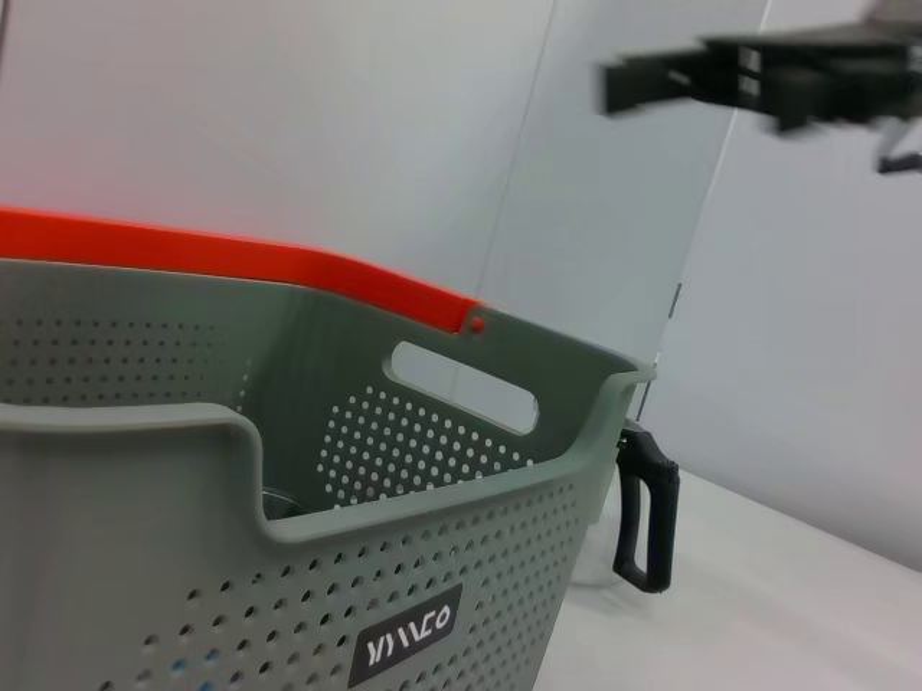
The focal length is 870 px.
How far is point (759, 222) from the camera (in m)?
0.981
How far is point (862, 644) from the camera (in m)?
0.663
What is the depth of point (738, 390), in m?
0.996
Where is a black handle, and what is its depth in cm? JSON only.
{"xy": [641, 461], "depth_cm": 60.5}
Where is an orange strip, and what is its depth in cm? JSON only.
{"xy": [36, 236], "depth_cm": 42.1}
